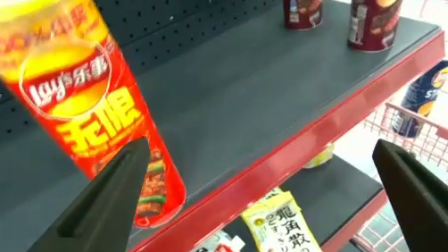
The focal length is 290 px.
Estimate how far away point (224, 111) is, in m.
0.382
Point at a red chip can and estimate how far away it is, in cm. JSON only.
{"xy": [90, 112], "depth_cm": 19.2}
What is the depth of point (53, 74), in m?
0.169
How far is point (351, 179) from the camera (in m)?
0.774
